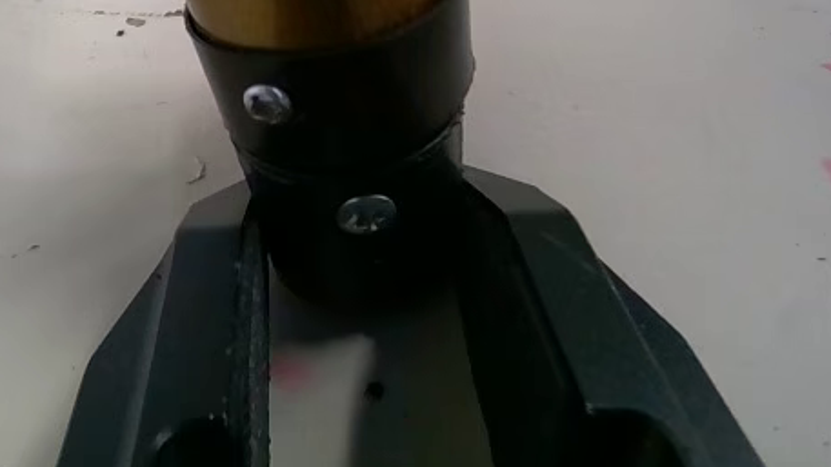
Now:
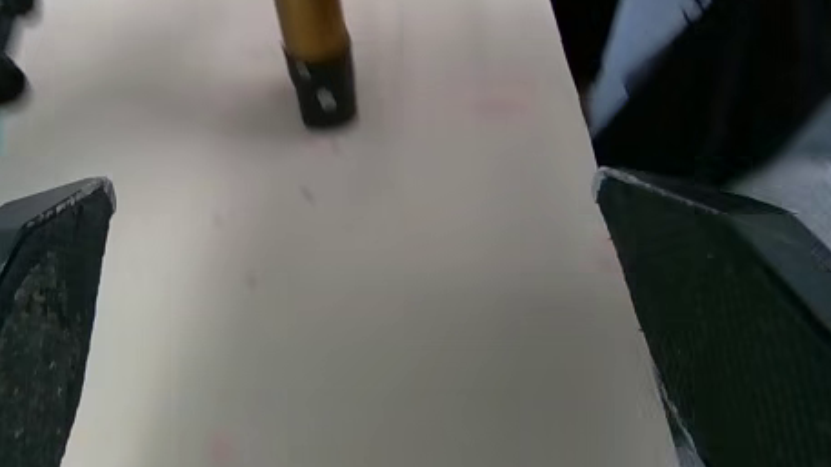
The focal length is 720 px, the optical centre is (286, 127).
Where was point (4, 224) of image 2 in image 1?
on the gripper
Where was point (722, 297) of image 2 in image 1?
on the gripper
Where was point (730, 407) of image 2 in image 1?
on the gripper
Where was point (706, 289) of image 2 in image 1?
on the gripper
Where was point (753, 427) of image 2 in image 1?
on the gripper
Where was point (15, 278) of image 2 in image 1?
on the gripper
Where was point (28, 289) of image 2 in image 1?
on the gripper
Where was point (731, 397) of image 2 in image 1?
on the gripper
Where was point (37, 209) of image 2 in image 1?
on the gripper
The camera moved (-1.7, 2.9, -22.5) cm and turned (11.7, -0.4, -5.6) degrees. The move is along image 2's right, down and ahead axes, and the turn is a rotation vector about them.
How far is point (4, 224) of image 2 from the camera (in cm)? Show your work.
Same point in image 1: it moves with the camera, so can't triangulate
Depth by eye ≈ 7.6 cm
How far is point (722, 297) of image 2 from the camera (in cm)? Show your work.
Same point in image 1: it moves with the camera, so can't triangulate
Depth by eye ≈ 7.4 cm
